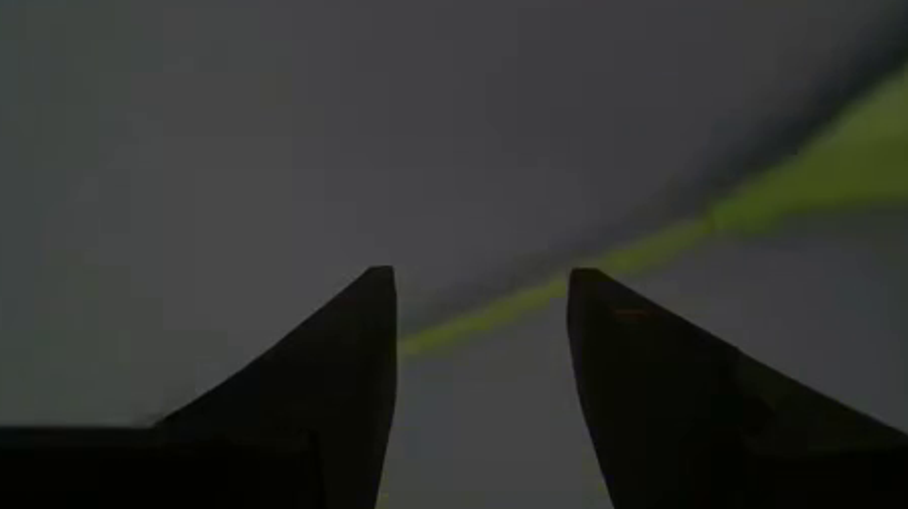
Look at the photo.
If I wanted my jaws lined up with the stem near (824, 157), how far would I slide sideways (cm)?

8 centimeters right.

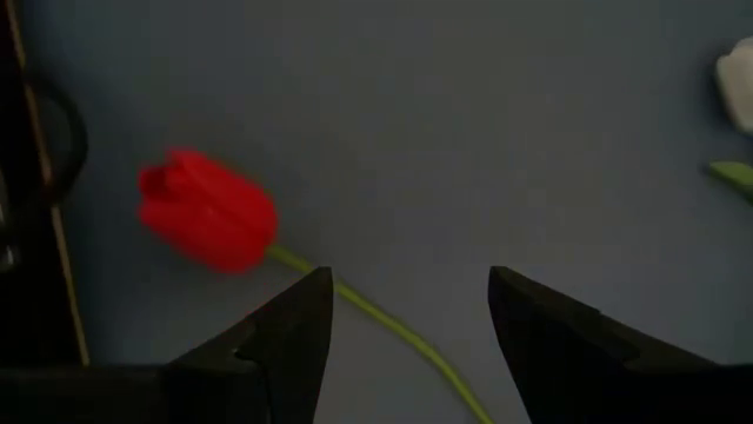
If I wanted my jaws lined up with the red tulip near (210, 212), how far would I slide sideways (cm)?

6 centimeters left.

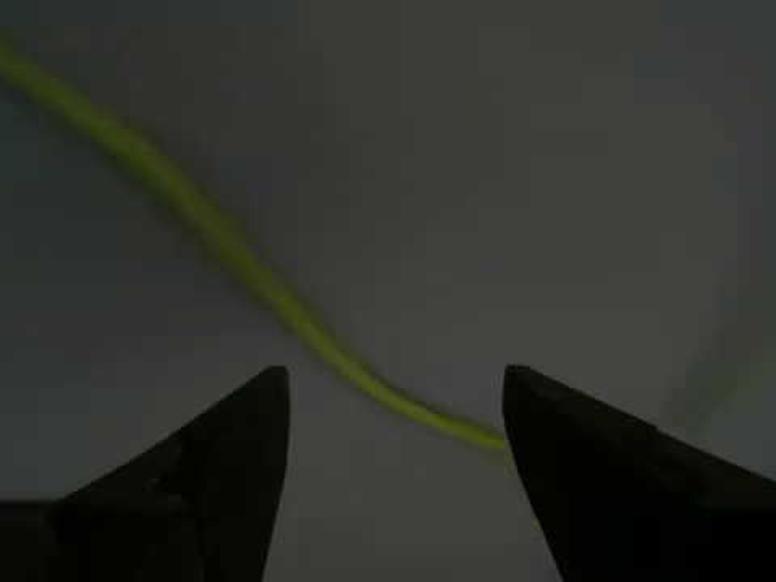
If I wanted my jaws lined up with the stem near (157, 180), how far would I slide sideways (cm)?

5 centimeters left.

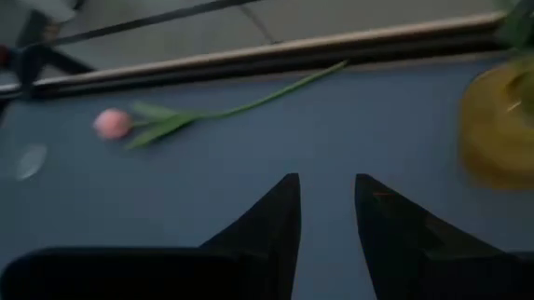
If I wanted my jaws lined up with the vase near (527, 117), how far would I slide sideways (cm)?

10 centimeters right.

